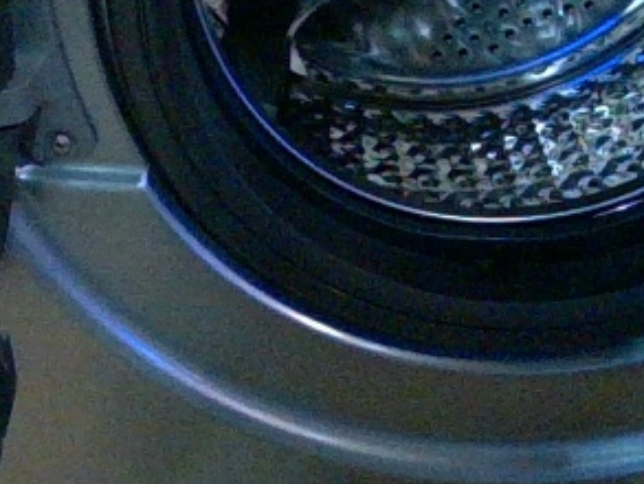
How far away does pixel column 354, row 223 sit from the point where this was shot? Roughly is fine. around 18 inches
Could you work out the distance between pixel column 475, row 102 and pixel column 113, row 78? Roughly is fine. around 18 inches
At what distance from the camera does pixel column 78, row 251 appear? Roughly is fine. around 16 inches
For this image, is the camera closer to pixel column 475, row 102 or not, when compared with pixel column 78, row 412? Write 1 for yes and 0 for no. 0
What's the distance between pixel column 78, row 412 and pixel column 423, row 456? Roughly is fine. around 7 inches
